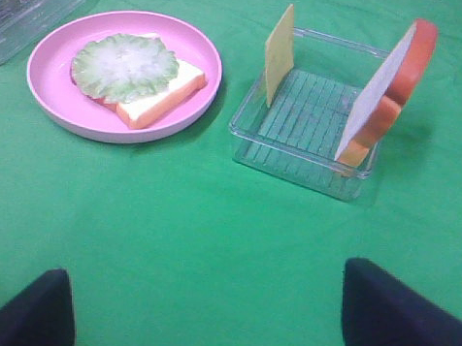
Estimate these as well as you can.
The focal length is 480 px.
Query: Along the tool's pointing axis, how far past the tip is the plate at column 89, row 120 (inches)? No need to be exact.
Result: 15 in.
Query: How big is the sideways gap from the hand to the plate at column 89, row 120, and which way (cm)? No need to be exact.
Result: Left by 11 cm.
